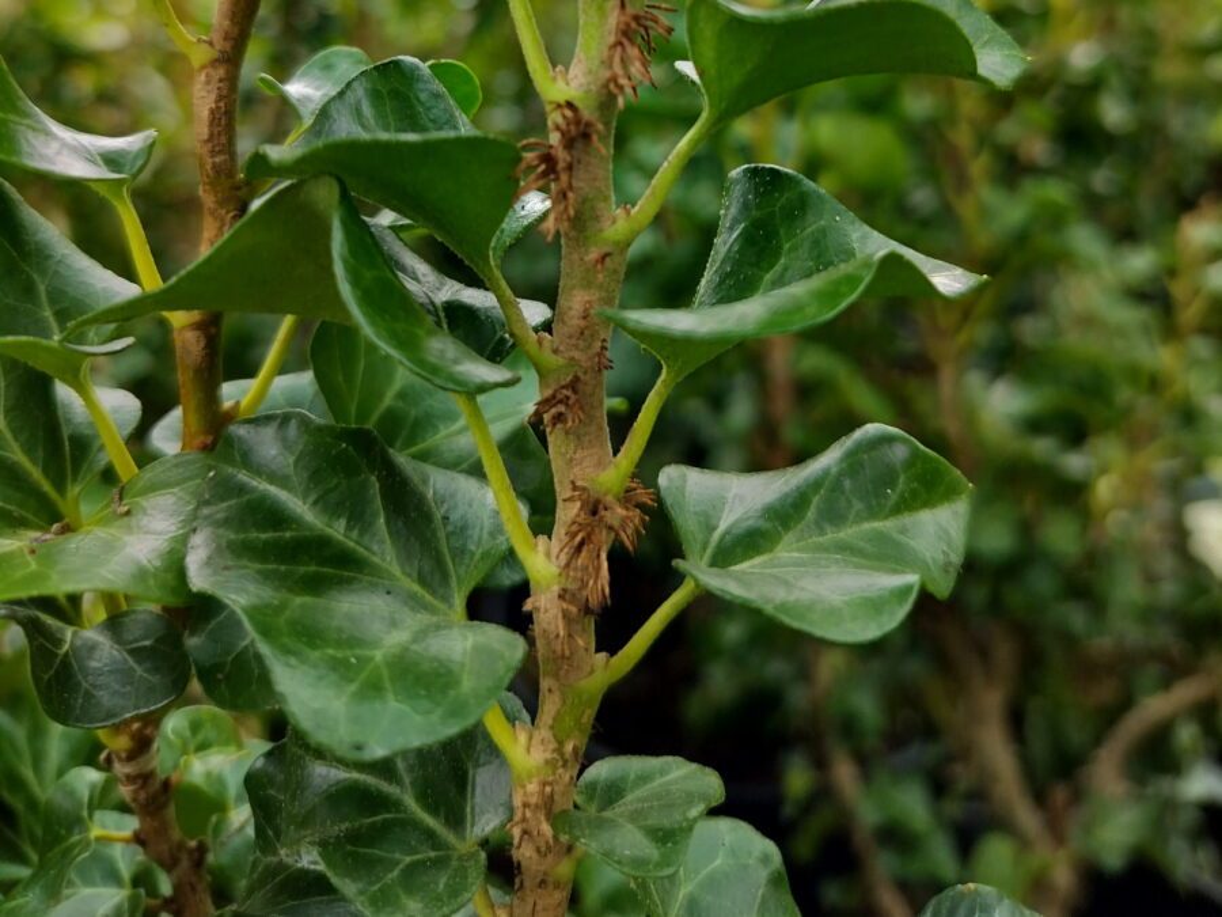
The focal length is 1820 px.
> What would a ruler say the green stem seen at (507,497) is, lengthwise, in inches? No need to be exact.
1
